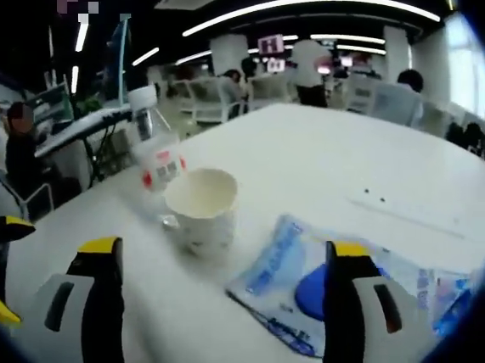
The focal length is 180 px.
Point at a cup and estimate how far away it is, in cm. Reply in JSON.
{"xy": [200, 195], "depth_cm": 18.6}
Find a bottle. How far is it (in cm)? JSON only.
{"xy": [154, 142], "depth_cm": 17.5}
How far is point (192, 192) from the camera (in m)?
0.18
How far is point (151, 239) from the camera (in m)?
0.21
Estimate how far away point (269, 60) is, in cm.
288.0
